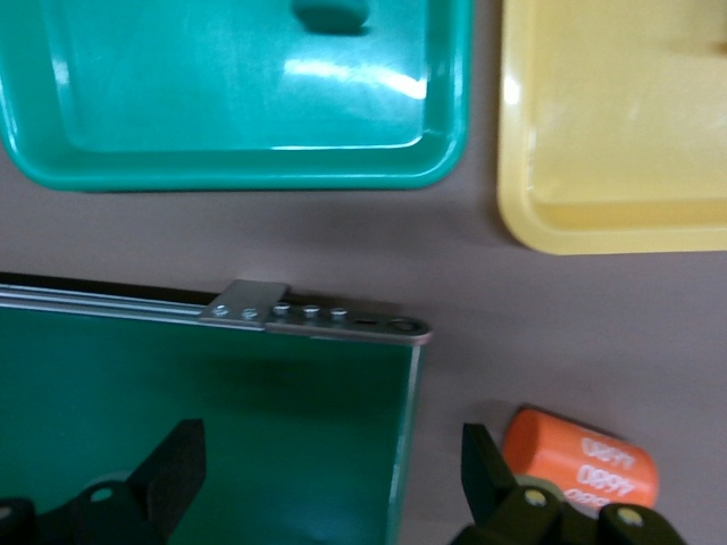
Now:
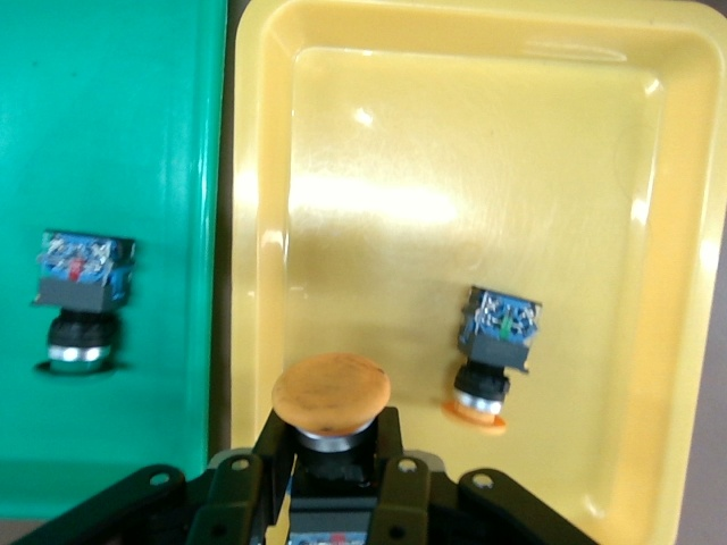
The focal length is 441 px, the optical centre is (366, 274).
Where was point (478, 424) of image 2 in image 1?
out of view
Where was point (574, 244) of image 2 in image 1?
out of view
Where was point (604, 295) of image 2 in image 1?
out of view
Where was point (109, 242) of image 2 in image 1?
out of view
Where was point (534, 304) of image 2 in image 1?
out of view
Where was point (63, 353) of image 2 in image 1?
out of view
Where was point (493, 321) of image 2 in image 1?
out of view
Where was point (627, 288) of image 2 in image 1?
out of view
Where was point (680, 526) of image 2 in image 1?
out of view
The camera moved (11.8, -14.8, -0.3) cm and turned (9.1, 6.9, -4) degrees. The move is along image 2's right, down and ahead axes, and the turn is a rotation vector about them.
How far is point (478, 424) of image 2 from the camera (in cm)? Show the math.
In image 1: out of view, so can't triangulate
Depth by eye ≈ 24.6 cm
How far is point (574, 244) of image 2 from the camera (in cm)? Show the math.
In image 1: out of view, so can't triangulate
Depth by eye ≈ 26.6 cm
